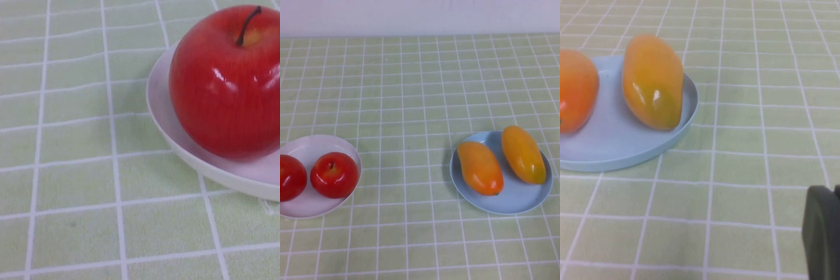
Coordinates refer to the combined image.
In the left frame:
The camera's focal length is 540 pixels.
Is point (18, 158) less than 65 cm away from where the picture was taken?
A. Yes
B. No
A.
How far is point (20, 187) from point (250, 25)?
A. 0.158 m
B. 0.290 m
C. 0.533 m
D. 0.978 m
A.
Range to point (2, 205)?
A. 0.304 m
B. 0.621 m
A.
